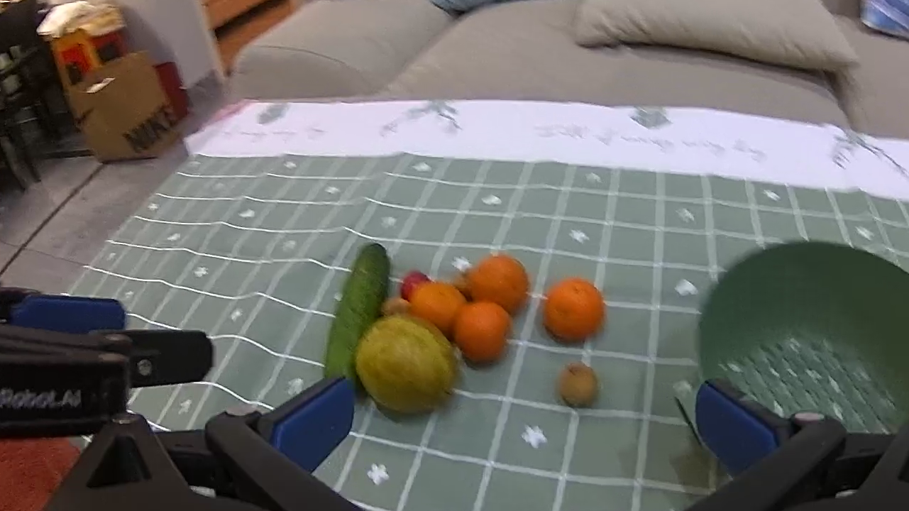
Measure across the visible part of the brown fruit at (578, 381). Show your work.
Actual size ≈ 3.0 cm
Endpoints: (578, 363), (578, 408)
Size in the image = 408 - 363 = 45 px
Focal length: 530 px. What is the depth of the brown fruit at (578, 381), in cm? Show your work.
Distance from the camera = focal length × actual size / size in the image = 530 × 3.0 / 45 = 35.3 cm
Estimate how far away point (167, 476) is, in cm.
5.9
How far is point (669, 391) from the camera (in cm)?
34.9
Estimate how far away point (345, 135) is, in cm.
66.4
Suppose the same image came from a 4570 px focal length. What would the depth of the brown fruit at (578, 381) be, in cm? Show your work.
Distance from the camera = focal length × actual size / size in the image = 4570 × 3.0 / 45 = 304.7 cm
